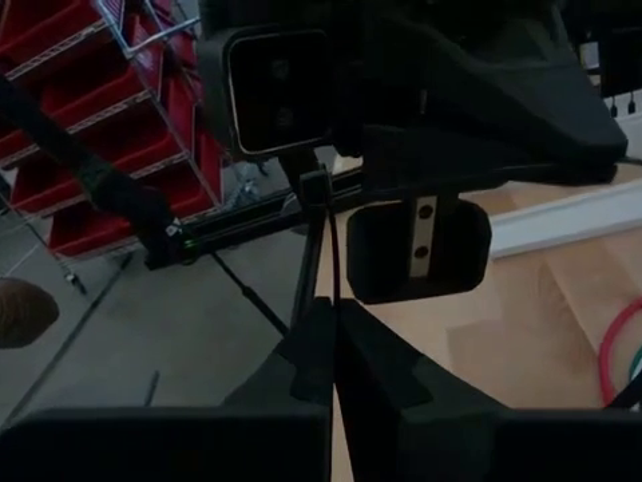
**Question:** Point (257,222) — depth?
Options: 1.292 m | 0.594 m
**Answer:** 0.594 m

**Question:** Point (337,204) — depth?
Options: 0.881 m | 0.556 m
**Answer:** 0.556 m

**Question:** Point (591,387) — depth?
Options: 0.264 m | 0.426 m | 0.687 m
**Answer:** 0.264 m

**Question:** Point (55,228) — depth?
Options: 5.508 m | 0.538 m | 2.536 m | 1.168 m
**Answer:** 2.536 m

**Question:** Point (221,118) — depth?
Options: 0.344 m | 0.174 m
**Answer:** 0.174 m

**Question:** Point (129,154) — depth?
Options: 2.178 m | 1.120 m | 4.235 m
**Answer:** 2.178 m

